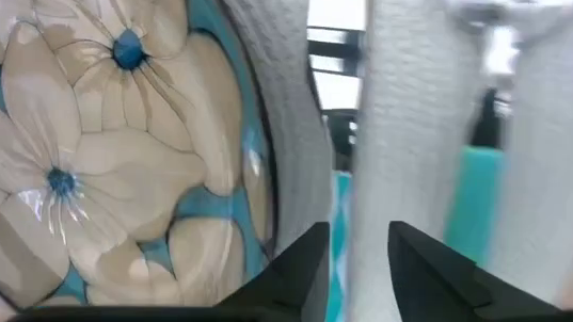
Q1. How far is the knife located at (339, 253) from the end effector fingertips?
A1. 2.4 centimeters

